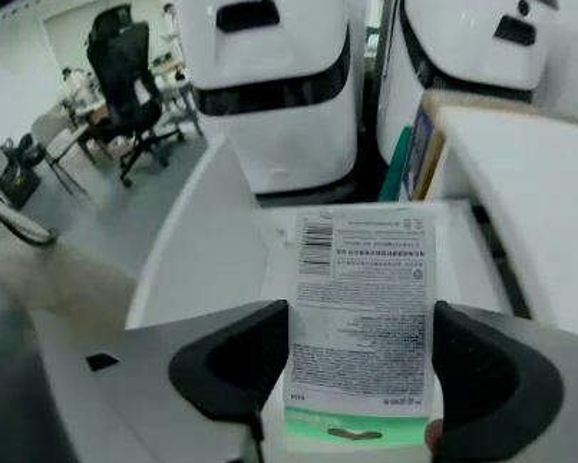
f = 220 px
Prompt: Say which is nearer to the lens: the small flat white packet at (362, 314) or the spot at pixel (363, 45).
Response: The small flat white packet at (362, 314)

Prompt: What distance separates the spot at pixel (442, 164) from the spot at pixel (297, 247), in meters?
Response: 0.246 m

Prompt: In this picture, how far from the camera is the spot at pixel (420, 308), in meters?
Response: 0.091 m

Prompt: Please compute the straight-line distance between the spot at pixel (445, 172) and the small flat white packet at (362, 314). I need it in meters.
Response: 0.252 m

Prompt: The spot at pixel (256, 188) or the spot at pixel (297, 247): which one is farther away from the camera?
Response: The spot at pixel (256, 188)

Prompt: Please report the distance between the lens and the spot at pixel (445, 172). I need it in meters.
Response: 0.236 m

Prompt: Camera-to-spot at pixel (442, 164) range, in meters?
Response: 0.229 m

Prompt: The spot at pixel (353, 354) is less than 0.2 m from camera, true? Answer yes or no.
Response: Yes

